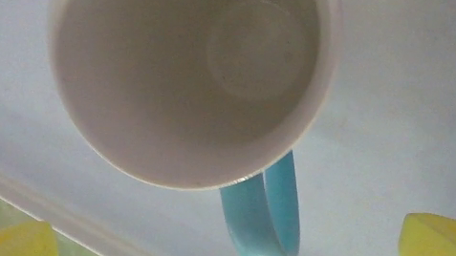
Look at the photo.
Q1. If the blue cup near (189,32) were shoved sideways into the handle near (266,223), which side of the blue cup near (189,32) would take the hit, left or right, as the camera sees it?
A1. Right

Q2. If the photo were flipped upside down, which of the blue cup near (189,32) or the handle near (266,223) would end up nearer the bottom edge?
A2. The blue cup

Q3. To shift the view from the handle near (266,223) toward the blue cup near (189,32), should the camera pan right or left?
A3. Left

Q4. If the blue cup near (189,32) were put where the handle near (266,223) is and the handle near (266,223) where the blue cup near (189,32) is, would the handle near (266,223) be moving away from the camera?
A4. Yes

